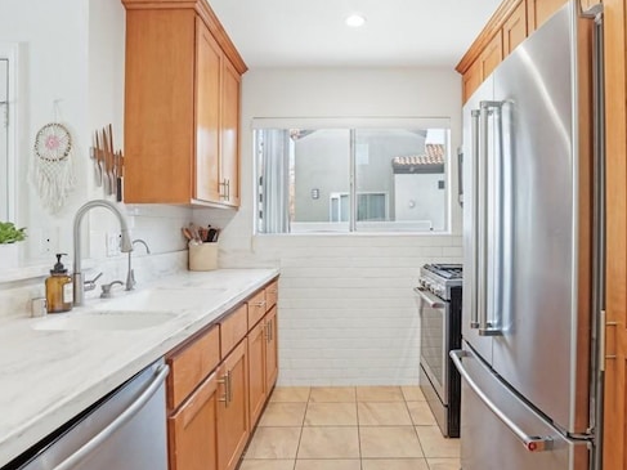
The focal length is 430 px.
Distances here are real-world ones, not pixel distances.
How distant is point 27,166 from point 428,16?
2261 mm

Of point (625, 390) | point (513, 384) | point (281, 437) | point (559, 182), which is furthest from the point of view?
point (281, 437)

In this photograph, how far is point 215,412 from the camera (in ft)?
5.68

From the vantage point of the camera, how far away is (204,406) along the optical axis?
1.61 metres

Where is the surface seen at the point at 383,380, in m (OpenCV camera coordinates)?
(0.56, 1.17, 3.40)

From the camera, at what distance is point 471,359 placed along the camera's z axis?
1.81 meters

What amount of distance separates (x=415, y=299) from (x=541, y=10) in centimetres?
215

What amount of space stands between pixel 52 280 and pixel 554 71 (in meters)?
1.87

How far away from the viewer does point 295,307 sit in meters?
3.44

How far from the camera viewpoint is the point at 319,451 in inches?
94.8

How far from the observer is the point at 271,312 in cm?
309

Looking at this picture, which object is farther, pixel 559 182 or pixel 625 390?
pixel 559 182

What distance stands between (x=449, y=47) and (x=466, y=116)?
151 cm

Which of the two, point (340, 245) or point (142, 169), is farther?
point (340, 245)

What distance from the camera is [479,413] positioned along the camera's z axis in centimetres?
173

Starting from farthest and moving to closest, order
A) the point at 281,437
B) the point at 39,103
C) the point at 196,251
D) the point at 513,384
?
the point at 196,251 > the point at 281,437 > the point at 39,103 > the point at 513,384

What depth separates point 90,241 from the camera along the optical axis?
2.09 m

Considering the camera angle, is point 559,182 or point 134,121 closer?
point 559,182

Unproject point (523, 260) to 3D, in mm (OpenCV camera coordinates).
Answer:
(677, 83, 1326)

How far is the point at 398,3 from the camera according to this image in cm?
235

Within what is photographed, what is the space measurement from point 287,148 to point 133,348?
2729 millimetres

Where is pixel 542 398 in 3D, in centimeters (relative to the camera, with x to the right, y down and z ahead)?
(68, 49, 122)

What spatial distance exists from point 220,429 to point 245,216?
1.94 meters
